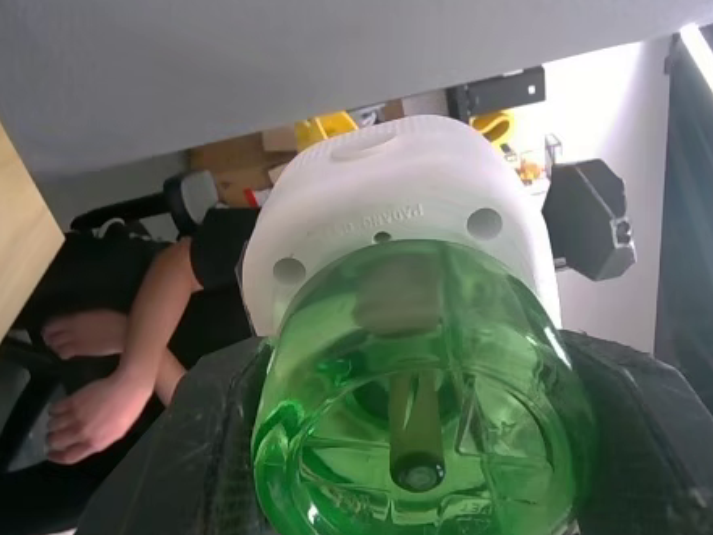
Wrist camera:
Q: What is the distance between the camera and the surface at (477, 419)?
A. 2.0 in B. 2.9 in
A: B.
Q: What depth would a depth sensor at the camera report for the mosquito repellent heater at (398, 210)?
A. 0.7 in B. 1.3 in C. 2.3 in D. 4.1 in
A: D.
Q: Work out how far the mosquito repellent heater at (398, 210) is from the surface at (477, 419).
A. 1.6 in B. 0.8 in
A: A.
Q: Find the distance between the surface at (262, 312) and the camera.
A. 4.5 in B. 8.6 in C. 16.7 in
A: A.
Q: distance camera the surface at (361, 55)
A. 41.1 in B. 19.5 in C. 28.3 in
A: C.
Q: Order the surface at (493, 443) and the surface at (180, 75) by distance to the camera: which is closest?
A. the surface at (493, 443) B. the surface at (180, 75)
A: A.
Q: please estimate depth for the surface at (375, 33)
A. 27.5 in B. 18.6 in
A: A.
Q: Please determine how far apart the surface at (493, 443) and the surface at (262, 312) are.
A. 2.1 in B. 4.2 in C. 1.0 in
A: A.
